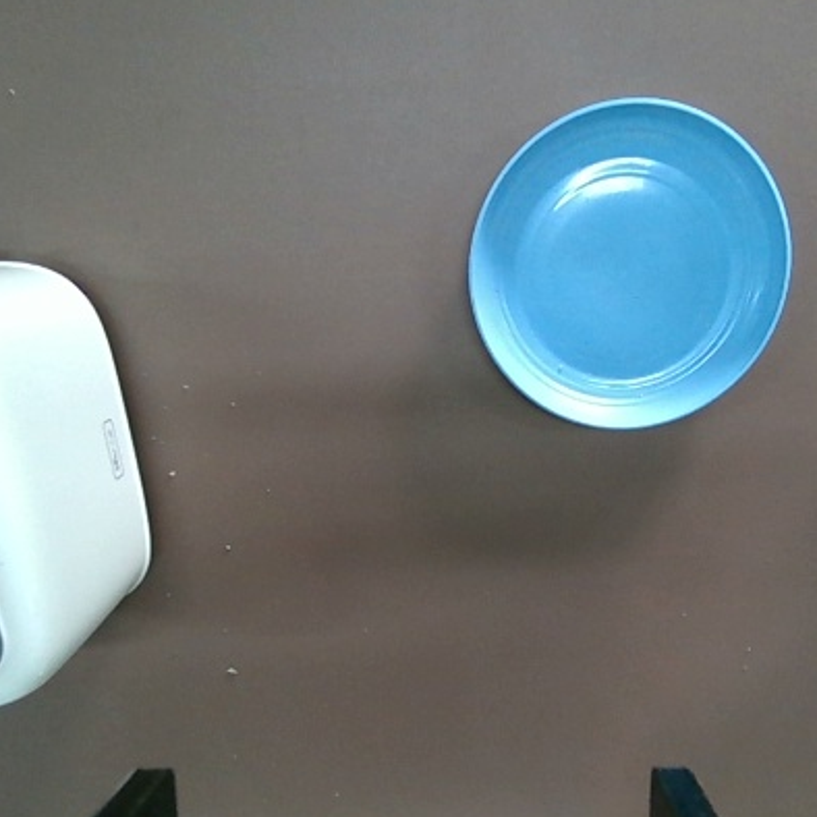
**Suppose the white toaster gets bumped leftward in the photo. Does that move it toward the centre?**
no

**Would a gripper starting at the right edge of the image have more or less risk of hitting the white toaster than one at the left edge?**
less

